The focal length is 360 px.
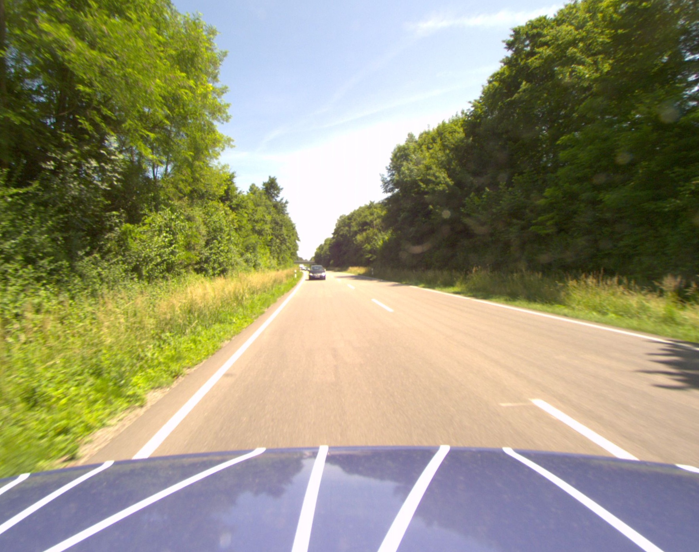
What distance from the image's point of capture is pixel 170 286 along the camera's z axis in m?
13.1

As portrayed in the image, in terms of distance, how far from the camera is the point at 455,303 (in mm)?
14580

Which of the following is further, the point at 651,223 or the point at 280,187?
the point at 280,187

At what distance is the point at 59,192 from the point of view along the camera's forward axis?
7609mm

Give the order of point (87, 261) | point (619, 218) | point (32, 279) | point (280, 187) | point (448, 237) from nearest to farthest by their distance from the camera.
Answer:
point (32, 279) → point (87, 261) → point (619, 218) → point (448, 237) → point (280, 187)

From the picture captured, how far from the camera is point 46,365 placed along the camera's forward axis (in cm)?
486

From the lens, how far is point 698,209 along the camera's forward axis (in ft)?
39.1

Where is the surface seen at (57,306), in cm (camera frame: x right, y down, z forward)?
(-582, 62, 672)

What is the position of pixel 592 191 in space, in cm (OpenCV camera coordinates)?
(1111, -391, 1731)

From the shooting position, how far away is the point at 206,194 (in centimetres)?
2122

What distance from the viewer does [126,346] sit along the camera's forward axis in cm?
648

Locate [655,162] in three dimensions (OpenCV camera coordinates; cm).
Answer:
(1246, -466, 1552)

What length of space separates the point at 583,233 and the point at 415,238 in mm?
22539

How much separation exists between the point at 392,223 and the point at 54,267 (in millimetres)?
40513

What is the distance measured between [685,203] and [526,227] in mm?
8593

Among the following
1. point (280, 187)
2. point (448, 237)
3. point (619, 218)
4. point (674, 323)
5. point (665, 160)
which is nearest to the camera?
point (674, 323)

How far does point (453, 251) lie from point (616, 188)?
15979 millimetres

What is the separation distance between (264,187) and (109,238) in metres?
57.6

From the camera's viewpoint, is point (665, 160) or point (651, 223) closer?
point (665, 160)

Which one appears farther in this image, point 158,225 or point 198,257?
point 198,257

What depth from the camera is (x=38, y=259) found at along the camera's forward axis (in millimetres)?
7038

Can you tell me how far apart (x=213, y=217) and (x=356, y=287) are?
10804 millimetres

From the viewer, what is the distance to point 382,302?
15.7m
